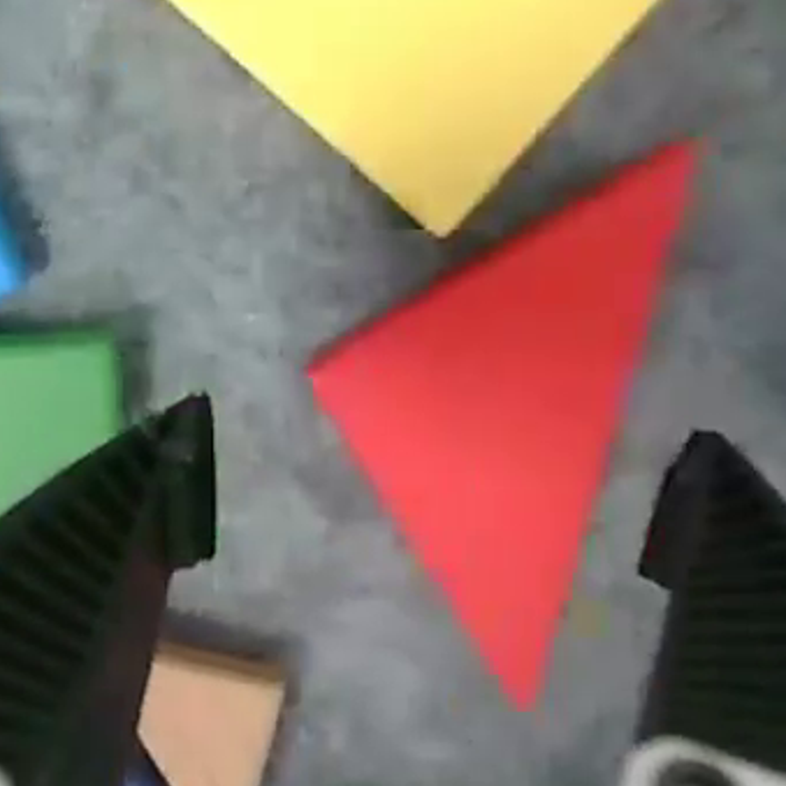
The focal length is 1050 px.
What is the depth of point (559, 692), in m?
0.18
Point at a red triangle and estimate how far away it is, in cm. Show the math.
Pixel: (478, 399)
Edge pixels: (337, 343), (616, 428)
Span in pixels = sqrt((616 - 337)**2 + (428 - 343)**2) = 292 px
Physical span ~ 4.5 cm
Depth = focal length * physical span / span in pixels = 1050 * 4.5 / 292 = 16.2 cm
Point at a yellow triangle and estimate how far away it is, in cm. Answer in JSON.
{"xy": [427, 28], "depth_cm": 15.1}
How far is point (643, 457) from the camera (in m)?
0.17
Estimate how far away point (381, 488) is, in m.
0.17
